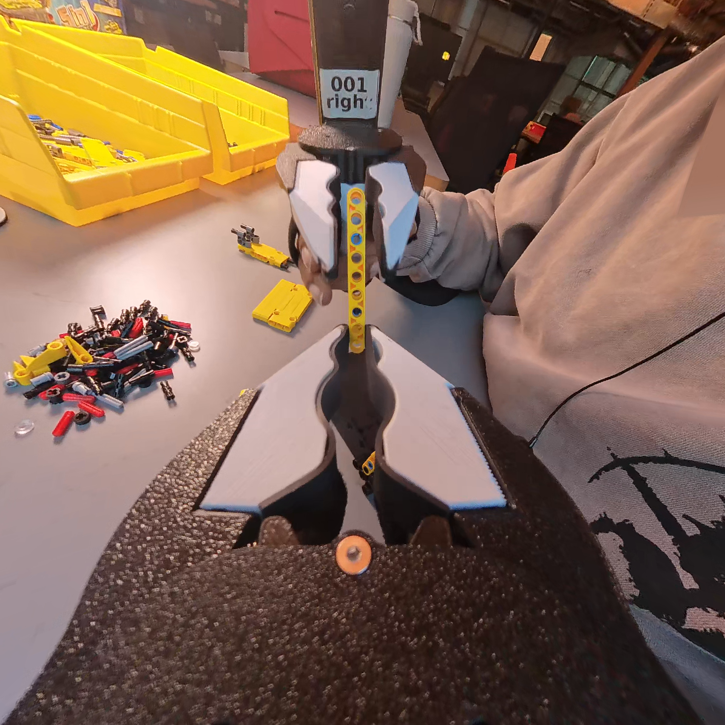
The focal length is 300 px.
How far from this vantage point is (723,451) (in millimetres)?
147

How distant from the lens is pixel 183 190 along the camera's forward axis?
41.6 cm

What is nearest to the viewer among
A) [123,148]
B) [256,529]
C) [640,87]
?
[256,529]

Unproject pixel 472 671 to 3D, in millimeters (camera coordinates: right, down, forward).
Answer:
(15, 41, 40)

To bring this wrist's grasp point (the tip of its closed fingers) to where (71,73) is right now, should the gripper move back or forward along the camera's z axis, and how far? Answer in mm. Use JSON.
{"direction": "forward", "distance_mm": 241}

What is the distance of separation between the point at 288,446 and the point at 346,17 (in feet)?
0.78

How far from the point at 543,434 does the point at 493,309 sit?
0.18 metres

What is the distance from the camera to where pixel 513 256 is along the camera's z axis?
14.61 inches

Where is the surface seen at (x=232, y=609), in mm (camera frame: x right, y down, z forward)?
(-20, 37, 46)

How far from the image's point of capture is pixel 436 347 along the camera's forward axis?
1.133ft

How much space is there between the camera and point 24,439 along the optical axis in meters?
0.17

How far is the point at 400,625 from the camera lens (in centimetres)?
4.4

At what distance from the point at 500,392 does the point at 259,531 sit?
26.7 cm

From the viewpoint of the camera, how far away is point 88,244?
0.30m

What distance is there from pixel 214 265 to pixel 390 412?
315 millimetres

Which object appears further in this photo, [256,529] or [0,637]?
[0,637]

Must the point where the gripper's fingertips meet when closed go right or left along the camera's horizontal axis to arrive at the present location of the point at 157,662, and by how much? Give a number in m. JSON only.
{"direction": "left", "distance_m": 0.027}

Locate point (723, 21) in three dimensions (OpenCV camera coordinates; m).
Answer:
(4.875, -4.610, 4.110)

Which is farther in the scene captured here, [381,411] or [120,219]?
[120,219]

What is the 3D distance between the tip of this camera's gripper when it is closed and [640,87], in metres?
0.34

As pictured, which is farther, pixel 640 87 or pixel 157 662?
pixel 640 87

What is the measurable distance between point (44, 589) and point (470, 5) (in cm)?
727.9

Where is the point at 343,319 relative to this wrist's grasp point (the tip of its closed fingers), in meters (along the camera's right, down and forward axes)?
(-0.021, -0.033, 0.179)

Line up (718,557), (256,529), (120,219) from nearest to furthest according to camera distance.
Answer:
(256,529) < (718,557) < (120,219)

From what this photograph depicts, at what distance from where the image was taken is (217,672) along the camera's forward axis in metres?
0.04

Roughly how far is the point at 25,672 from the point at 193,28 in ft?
3.61

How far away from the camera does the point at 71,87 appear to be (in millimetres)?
404
